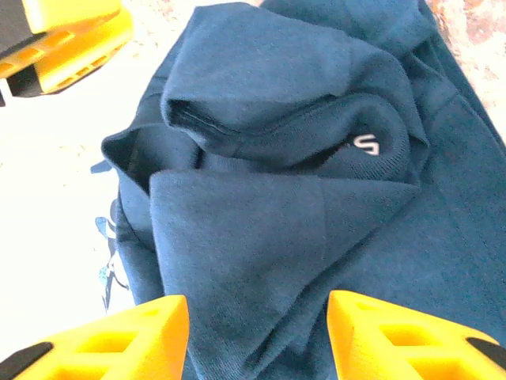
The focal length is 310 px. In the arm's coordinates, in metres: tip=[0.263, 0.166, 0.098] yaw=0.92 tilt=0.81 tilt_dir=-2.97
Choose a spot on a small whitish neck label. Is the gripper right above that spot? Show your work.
Small whitish neck label: pixel (365, 144)
Going straight down, the gripper lands at: (347, 269)
Gap right in the picture ≈ 0.012 m
Gap up in the picture ≈ 0.060 m
Picture right, in the arm's axes = (cos(yaw), sin(yaw)) = (cos(0.92), sin(0.92)) = (0.606, 0.796)
Picture up, in the arm's axes = (-sin(yaw), cos(yaw)) = (-0.796, 0.606)
Move = gap right × picture right + gap up × picture up = 0.012 × (0.606, 0.796) + 0.060 × (-0.796, 0.606) = (-0.040, 0.046) m
Goal = tip + move = (0.263, 0.166) + (-0.040, 0.046) = (0.223, 0.212) m
Distance to move = √((-0.040)² + 0.046²) = 0.061 m
Lined up (within 0.02 m)? 0.061 ≥ 0.02, so no
